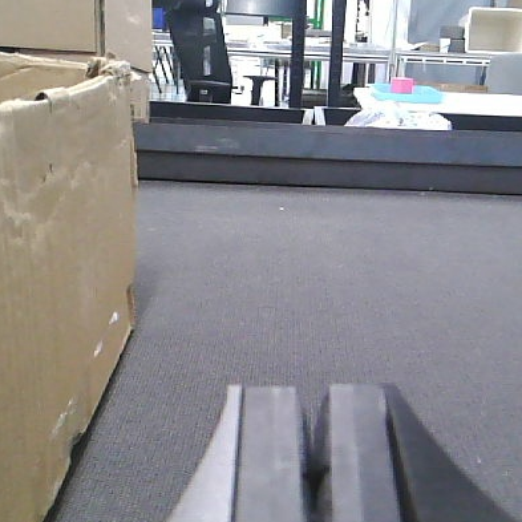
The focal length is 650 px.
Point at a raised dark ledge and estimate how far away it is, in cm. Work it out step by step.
Location: (417, 157)
Endpoints: (434, 190), (436, 132)
Size in the image = sqrt((436 - 434)**2 + (190 - 132)**2) = 58 px
Physical size ~ 8.1 cm
Distance from the camera = focal length * physical size / size in the image = 650 * 8.1 / 58 = 90.8 cm
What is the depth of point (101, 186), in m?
0.366
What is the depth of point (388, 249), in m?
0.688
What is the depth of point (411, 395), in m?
0.428
